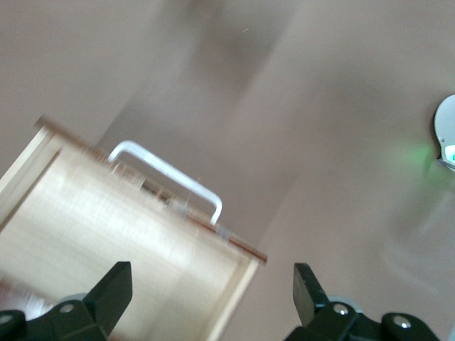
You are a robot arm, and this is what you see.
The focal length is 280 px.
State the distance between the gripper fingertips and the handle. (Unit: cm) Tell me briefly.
The gap is 39.8 centimeters.
